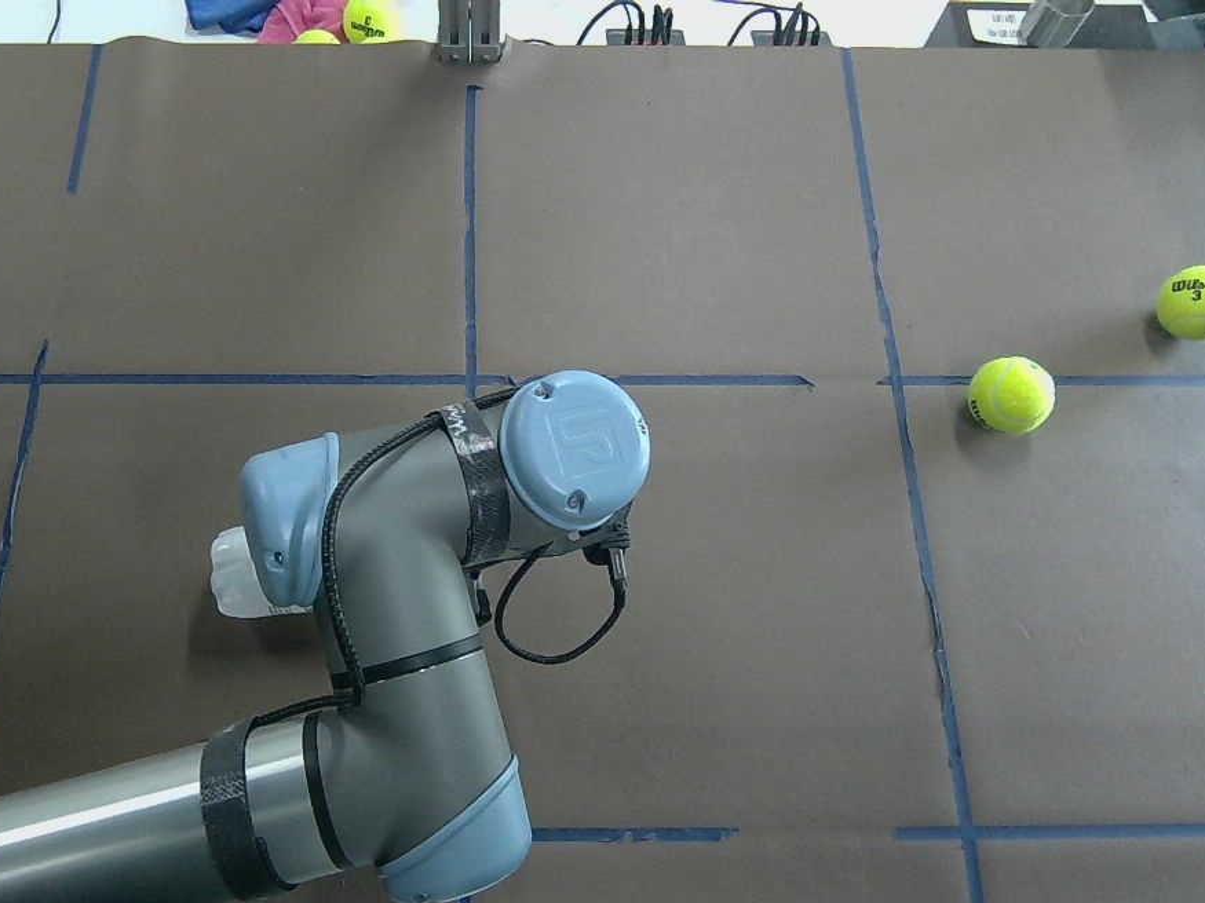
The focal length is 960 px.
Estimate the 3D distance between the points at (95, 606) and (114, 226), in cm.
38.5
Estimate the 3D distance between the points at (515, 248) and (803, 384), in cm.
30.5
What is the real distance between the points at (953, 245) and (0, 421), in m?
0.926
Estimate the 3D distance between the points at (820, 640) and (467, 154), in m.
0.586
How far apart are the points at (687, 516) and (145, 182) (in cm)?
63.3
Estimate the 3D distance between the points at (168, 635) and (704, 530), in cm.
47.0
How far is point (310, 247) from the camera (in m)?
0.944
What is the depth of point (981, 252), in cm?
94.7
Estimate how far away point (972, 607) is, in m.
0.823
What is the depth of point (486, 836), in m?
0.432
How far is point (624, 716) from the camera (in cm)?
79.0
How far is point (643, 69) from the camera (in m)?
1.028
